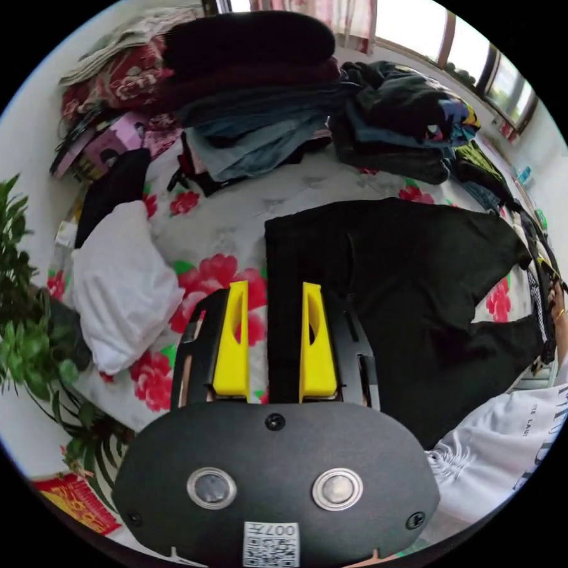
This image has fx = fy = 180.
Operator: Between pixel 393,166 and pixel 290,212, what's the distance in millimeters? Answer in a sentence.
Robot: They're about 335 mm apart.
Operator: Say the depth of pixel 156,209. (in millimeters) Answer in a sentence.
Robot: It's 378 mm away.
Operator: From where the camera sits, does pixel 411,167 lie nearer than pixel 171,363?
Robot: No
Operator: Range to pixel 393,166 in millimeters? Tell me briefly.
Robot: About 369 mm.
